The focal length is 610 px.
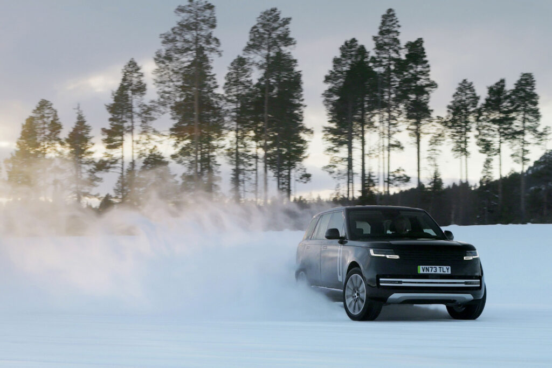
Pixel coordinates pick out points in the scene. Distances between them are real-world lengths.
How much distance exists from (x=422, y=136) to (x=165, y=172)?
21.2 metres

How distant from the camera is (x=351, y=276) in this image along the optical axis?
8977mm

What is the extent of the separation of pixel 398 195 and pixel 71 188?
1372 inches

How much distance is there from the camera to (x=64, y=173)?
2564 inches

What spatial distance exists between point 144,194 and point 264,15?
2013 cm

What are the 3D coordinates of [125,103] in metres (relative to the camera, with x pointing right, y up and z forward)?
(-13.51, 7.20, 54.59)

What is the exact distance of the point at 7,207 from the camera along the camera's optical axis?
66438 millimetres

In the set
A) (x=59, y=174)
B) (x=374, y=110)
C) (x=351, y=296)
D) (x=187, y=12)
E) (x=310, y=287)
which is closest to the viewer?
(x=351, y=296)

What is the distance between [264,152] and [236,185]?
33.1 feet

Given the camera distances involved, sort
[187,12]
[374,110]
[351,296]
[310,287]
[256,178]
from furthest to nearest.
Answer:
[256,178], [374,110], [187,12], [310,287], [351,296]

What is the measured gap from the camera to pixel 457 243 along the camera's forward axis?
886 cm

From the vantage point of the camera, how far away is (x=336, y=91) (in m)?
46.5

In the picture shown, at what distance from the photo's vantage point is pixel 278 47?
42.7m

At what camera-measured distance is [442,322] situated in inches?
330

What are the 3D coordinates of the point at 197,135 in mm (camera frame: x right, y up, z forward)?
(-5376, 3303, 41438)

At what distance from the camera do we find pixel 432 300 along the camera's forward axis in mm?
8359

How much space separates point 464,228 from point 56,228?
41086 mm

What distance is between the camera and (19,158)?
6800 centimetres

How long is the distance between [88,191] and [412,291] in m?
59.0

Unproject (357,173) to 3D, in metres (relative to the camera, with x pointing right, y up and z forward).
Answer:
(6.50, 0.82, 48.78)

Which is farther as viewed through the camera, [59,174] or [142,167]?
[59,174]

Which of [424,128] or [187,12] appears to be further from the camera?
[424,128]

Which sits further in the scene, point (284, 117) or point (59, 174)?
point (59, 174)
